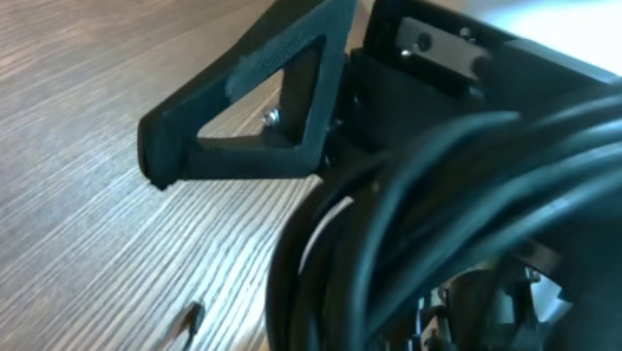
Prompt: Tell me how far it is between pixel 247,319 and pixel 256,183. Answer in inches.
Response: 4.8 inches

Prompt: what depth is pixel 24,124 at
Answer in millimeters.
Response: 270 millimeters

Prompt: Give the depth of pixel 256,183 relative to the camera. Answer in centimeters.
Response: 40.9 centimeters

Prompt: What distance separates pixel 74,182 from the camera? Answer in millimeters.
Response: 280 millimeters

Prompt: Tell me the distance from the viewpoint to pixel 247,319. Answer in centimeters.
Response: 34.2 centimeters

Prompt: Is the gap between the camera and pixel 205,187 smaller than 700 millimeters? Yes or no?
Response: yes

